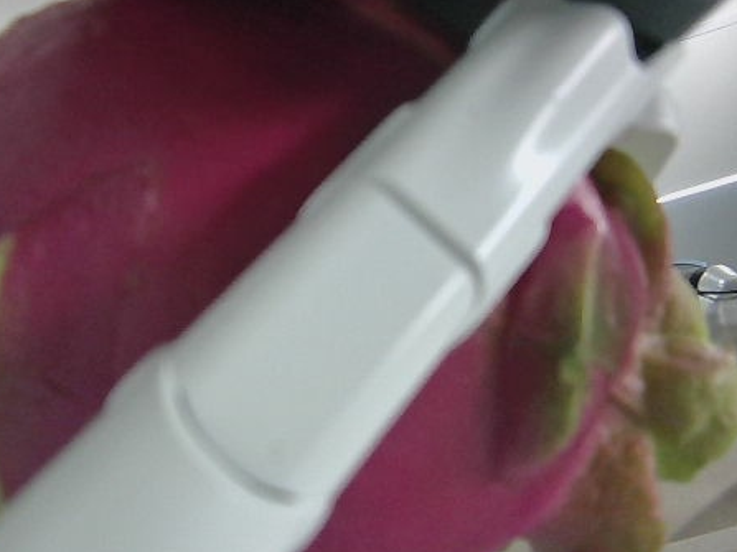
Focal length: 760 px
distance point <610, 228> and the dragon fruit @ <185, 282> 52mm
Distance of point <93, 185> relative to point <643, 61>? 59mm
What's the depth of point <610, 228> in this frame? 95mm
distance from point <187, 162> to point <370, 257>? 30mm
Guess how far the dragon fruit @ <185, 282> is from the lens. 81mm
